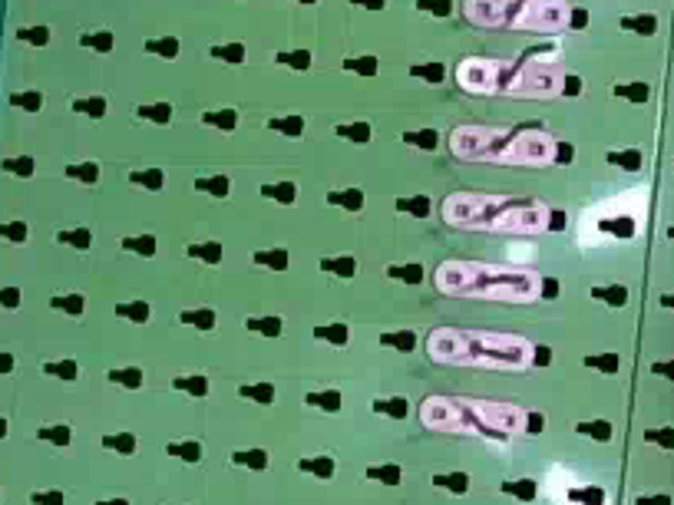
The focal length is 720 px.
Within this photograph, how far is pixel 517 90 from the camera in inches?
26.12

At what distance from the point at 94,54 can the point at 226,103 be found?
5.19 inches

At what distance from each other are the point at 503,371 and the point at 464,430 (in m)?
0.064

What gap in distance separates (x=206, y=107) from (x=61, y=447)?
34.0 cm

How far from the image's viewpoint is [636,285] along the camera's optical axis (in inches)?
25.47

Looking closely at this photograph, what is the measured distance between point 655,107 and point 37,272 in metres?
0.583

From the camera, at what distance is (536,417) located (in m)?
0.655

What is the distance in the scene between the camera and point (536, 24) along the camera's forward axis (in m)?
0.668

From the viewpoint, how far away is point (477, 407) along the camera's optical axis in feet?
2.084

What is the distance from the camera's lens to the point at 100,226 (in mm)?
652

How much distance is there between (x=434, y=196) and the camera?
0.654 metres

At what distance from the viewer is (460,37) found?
0.670 meters

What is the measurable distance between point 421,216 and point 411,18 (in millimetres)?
181

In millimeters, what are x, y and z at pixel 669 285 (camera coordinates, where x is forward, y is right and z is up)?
(646, 298, -30)

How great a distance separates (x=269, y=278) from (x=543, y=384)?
26.5cm

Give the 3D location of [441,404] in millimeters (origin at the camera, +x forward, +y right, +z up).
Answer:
(636, 93, -137)

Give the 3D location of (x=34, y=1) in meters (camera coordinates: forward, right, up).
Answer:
(0.671, -0.281, 0.233)

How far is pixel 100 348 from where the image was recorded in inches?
25.32
